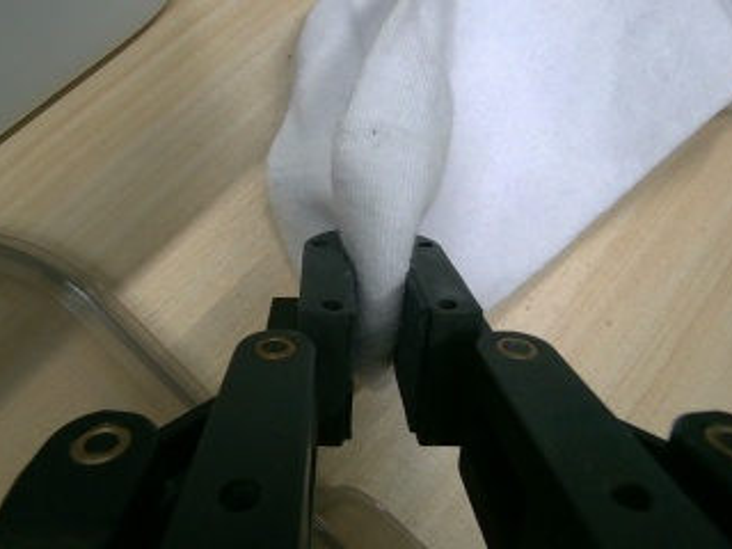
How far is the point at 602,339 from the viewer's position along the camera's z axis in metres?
0.12

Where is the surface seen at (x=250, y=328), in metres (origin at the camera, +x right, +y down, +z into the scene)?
(-0.025, 0.012, 0.108)

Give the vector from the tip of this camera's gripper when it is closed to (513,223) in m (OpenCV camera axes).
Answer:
(0.030, -0.013, 0.001)

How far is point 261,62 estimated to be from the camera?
0.12 m

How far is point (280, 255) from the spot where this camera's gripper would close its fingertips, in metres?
0.02

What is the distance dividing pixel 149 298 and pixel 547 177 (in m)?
0.09

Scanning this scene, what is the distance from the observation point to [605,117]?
12.4 centimetres

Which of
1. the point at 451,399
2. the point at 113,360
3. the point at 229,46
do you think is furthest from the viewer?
the point at 229,46

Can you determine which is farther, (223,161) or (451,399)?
(223,161)

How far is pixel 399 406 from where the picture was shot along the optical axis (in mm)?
111

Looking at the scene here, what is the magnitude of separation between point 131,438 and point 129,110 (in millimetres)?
87

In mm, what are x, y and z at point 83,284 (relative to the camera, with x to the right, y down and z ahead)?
(-60, 2, 101)

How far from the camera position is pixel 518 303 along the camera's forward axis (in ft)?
0.38

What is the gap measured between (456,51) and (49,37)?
0.09 meters

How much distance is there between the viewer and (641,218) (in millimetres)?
136

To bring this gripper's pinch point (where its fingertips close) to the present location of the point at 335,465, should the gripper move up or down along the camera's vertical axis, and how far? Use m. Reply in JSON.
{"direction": "down", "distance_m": 0.039}

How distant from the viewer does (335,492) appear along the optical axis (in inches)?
4.04

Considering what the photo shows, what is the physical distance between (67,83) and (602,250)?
13.5 centimetres

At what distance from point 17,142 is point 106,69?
27 millimetres

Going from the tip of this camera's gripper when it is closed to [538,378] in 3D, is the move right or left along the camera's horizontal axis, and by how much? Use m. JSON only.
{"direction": "right", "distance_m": 0.019}

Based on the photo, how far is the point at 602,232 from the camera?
13.2 centimetres

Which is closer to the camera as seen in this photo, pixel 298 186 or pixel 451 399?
pixel 451 399

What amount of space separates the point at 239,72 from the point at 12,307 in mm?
74

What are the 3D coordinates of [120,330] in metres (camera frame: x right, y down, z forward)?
(-0.051, 0.012, 0.100)

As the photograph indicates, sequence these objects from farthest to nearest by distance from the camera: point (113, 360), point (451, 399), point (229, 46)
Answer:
point (229, 46) → point (113, 360) → point (451, 399)

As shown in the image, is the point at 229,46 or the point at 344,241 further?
the point at 229,46

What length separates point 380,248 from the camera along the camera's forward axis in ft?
0.26
